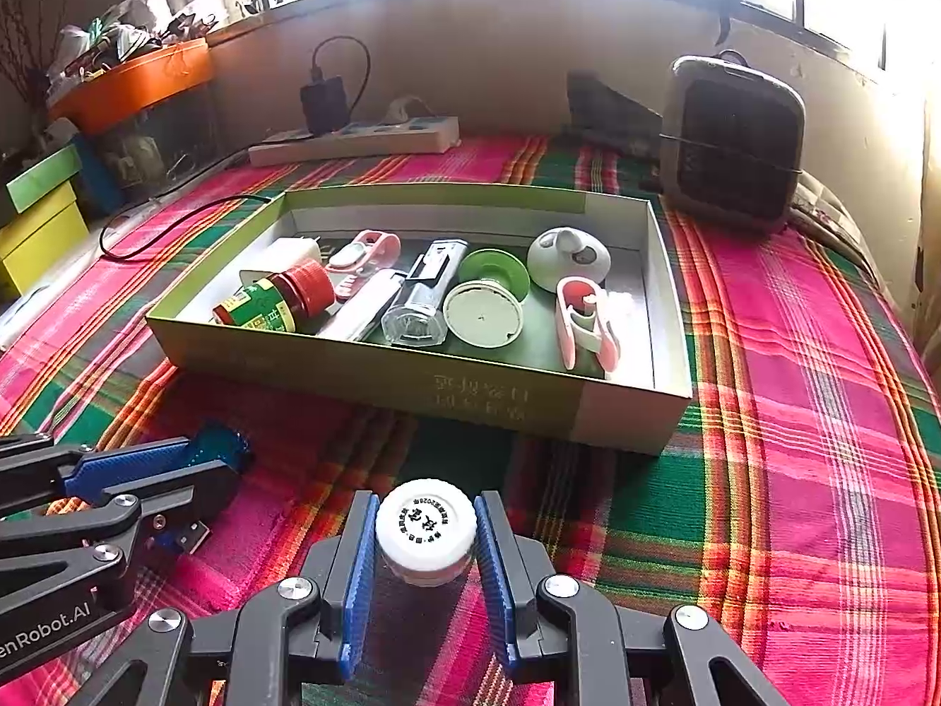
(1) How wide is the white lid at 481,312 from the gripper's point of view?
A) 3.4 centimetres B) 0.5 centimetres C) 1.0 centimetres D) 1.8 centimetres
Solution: A)
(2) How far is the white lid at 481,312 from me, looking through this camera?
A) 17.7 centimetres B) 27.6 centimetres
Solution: A)
